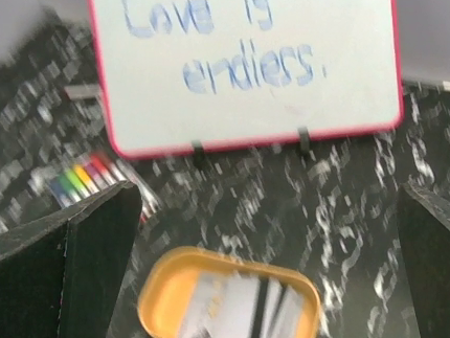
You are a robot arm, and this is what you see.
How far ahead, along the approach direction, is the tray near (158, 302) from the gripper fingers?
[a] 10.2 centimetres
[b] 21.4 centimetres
[a] 10.2 centimetres
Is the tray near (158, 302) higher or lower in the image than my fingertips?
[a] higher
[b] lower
[b] lower
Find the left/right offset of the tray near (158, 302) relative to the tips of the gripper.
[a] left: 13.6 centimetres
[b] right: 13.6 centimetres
[a] left: 13.6 centimetres
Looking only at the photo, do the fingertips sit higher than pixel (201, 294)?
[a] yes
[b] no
[a] yes
